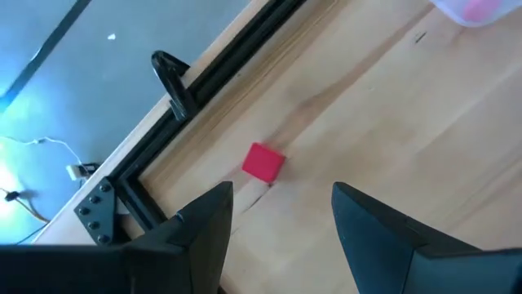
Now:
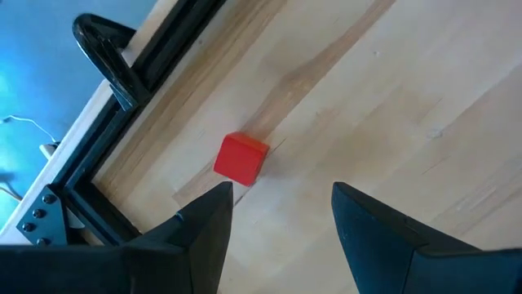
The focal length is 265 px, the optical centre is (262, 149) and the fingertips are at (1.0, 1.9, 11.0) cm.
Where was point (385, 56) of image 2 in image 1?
[378, 92]
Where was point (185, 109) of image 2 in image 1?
[222, 124]
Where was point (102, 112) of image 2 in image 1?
[160, 120]
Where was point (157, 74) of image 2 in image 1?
[204, 96]
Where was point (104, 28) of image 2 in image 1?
[169, 61]
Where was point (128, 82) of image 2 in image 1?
[184, 99]
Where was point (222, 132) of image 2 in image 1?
[249, 142]
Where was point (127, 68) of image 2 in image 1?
[184, 89]
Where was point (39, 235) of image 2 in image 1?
[91, 219]
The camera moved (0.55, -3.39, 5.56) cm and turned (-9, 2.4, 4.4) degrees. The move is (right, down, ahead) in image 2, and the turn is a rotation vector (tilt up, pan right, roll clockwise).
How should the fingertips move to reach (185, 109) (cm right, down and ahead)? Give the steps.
In image 1: (222, 124)
Lens distortion: small
Without the rotation = (222, 124) rotated by (9, -2.4, -4.4) degrees = (206, 84)
Disparity in y = 84 − 109 = -25 px
Pixels from centre = 84 − 149 = -65 px
Depth = (focal length × move down − pixels from centre × move ahead) ÷ disparity = (265 × (-3.39) − (-65) × 5.56) ÷ (-25) = (-898.35 − (-361.4)) ÷ (-25) = -536.95 ÷ (-25) = 21.5 cm
Right of the camera = (x − centre x) × depth ÷ focal length = (185 − 262) × 21.5 ÷ 265 = -6.2 cm
Down from the camera = (y − centre y) × depth ÷ focal length = (109 − 149) × 21.5 ÷ 265 = -3.2 cm
Offset = (right, down, depth) − fingertips = (-6.2, -3.2, 21.5) − (1.0, 1.9, 11.0) = (-7.2, -5.1, 10.5) cm
If I closed now, would that point be between the fingertips? no
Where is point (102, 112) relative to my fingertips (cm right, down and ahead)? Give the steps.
In image 1: (160, 120)
Lens distortion: small
Without the rotation = (160, 120) rotated by (9, -2.4, -4.4) degrees = (140, 85)
Disparity in x = 140 − 102 = 38 px
Pixels from centre = 140 − 262 = -122 px
Depth = (focal length × move right − pixels from centre × move ahead) ÷ disparity = (265 × 0.55 − (-122) × 5.56) ÷ 38 = (145.75 − (-678.32)) ÷ 38 = 824.07 ÷ 38 = 21.7 cm
Right of the camera ≈ -13.3 cm
Down from the camera ≈ -3.1 cm
Offset = (right, down, depth) − fingertips = (-13.3, -3.1, 21.7) − (1.0, 1.9, 11.0) = (-14.3, -5.0, 10.7) cm
If I closed now, would that point be between the fingertips? no
